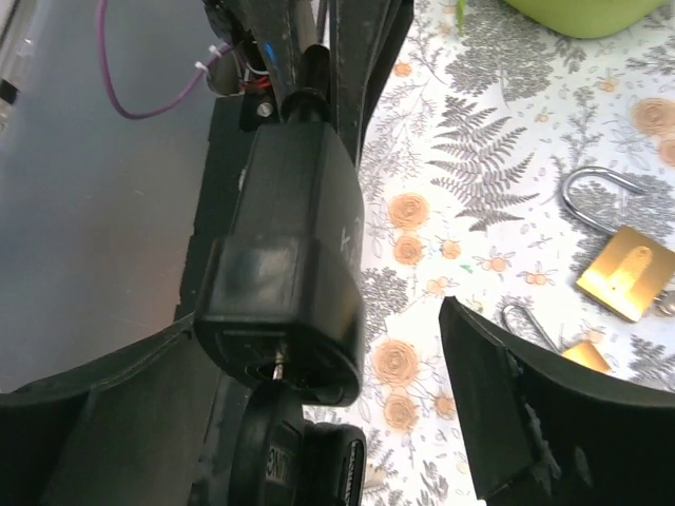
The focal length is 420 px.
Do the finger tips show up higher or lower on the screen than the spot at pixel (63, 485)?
higher

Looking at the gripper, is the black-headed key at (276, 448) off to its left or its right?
left

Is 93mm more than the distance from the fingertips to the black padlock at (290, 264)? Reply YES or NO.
YES

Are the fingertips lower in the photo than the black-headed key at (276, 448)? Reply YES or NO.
NO

